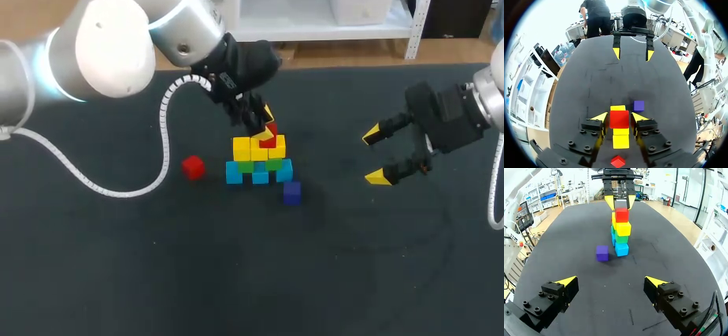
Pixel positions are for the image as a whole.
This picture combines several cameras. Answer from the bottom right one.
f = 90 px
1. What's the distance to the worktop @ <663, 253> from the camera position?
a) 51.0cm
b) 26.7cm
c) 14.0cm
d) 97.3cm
b)
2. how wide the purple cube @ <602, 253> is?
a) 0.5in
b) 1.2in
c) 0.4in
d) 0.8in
b)
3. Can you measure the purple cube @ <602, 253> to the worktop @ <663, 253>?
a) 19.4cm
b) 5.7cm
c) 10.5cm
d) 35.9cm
a)
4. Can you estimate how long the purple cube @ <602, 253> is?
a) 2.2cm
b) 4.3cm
b)
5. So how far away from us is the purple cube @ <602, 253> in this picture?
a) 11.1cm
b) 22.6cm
b)
